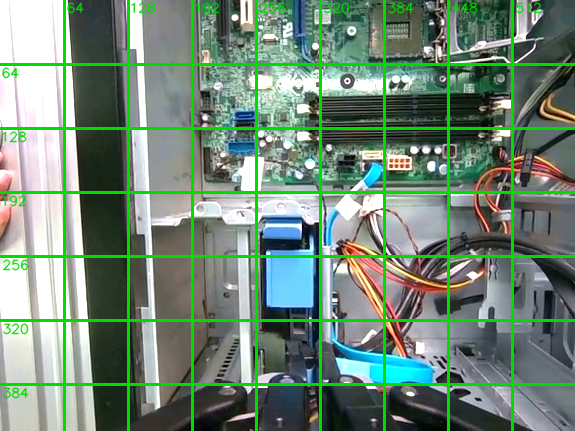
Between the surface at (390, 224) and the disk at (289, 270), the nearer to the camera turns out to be the disk at (289, 270).
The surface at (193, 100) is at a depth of 11.1 in.
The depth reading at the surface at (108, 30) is 5.4 in.
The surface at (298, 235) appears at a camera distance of 6.0 in.
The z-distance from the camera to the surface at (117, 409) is 6.0 in.
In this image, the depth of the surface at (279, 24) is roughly 11.1 in.
